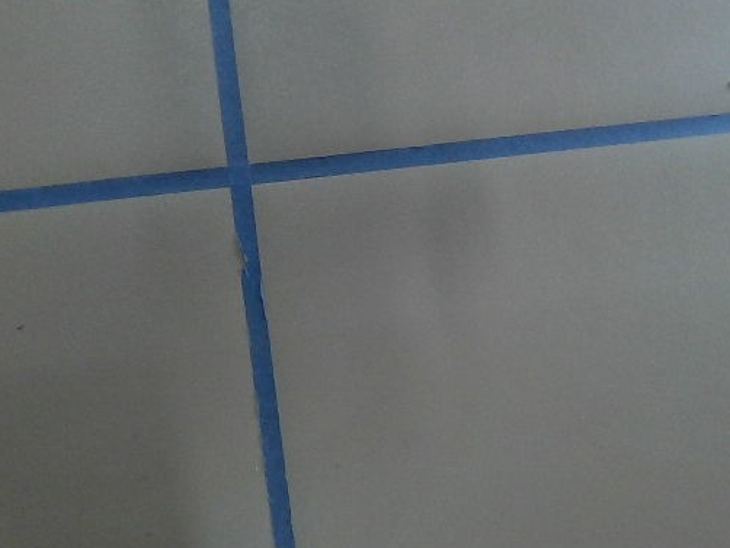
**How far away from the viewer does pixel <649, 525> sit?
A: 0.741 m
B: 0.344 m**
B

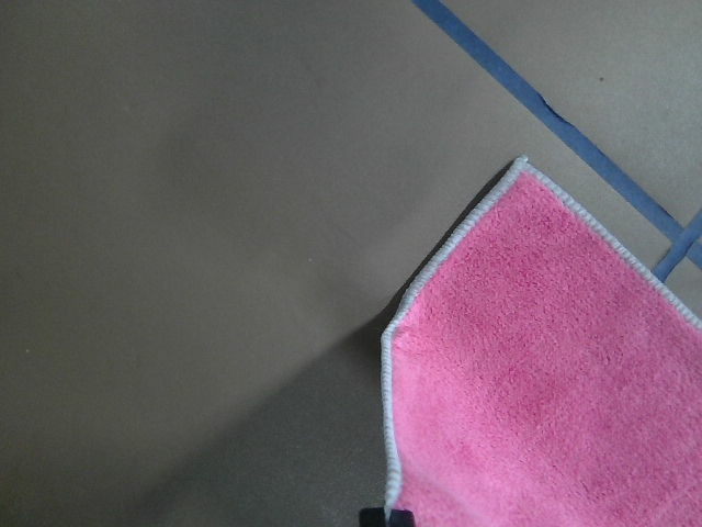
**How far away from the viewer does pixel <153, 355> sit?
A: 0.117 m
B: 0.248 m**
B

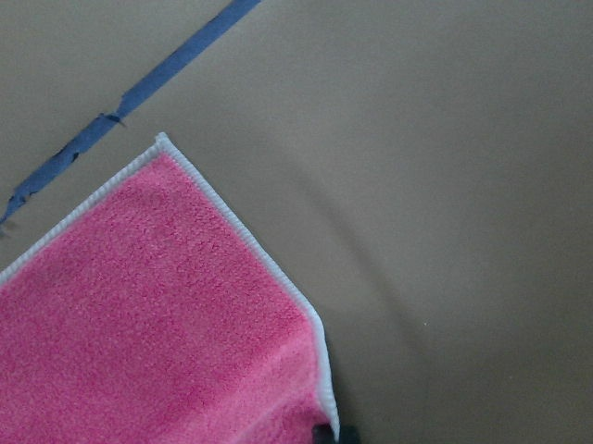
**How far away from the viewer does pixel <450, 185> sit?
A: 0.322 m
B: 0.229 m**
B

